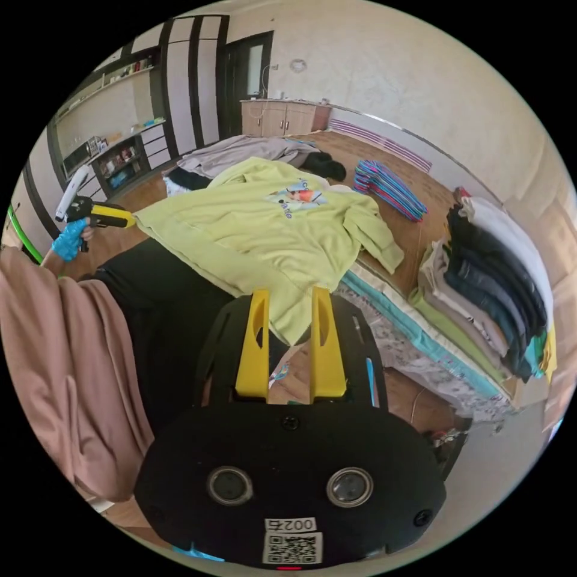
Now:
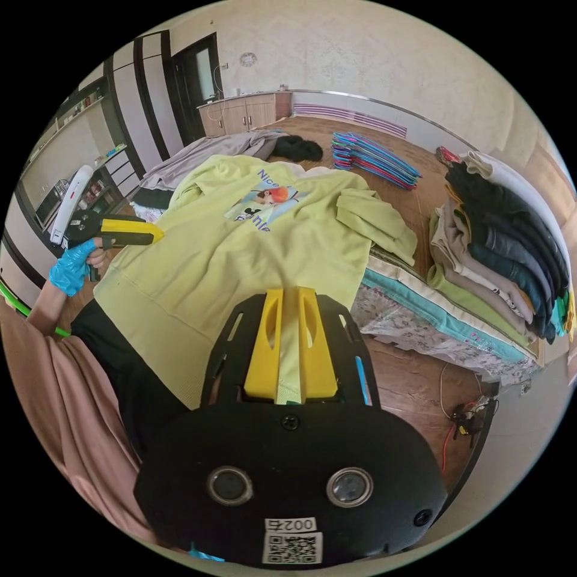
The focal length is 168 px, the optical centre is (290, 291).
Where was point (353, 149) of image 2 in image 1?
[372, 178]
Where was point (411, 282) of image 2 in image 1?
[393, 297]
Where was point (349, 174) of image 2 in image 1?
[364, 196]
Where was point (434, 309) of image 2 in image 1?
[411, 324]
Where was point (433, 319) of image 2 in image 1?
[408, 332]
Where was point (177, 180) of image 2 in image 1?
[216, 169]
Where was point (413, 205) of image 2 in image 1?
[414, 236]
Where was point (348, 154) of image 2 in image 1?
[367, 180]
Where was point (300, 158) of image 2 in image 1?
[325, 175]
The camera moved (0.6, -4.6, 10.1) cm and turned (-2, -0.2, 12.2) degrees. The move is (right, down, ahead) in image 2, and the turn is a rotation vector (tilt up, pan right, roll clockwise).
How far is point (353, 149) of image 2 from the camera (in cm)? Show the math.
In image 1: (372, 178)
Lens distortion: too large to triangulate
Depth ≈ 57.8 cm
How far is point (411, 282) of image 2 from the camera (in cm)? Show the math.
In image 1: (393, 297)
Lens distortion: too large to triangulate
Depth ≈ 38.4 cm
